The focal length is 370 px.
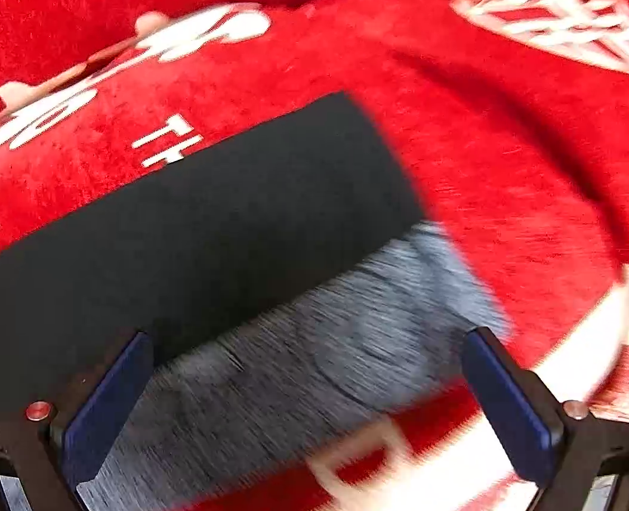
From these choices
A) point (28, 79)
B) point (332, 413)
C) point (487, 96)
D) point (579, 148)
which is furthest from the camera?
point (28, 79)

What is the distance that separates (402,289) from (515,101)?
190 mm

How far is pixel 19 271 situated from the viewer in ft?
0.50

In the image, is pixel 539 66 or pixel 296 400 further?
pixel 539 66

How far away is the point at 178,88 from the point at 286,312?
227 mm

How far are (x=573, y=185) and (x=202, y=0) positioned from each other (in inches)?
17.38

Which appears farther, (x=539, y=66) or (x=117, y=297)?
(x=539, y=66)

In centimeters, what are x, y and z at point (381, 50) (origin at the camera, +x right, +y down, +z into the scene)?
(5.9, -17.6, 27.9)

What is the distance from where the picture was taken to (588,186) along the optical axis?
0.618 feet

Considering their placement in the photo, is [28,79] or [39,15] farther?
[28,79]

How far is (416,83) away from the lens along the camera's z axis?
0.24m

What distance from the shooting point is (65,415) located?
6.4cm

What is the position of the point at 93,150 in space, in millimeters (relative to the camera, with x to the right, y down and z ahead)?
(-166, -76, 232)

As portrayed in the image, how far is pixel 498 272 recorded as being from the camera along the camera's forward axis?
166mm

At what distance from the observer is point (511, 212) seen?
18.2 centimetres

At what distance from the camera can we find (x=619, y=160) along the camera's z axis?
183mm

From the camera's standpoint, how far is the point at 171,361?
0.13 meters

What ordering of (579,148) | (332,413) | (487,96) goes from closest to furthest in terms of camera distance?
(332,413)
(579,148)
(487,96)

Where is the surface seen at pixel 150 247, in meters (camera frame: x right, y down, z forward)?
(-0.073, -0.003, 0.151)

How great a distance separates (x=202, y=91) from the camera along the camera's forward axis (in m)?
0.25

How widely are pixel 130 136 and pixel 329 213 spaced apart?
17.6 centimetres

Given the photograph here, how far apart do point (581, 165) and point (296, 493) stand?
249 mm

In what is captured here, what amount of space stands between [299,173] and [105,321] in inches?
4.22
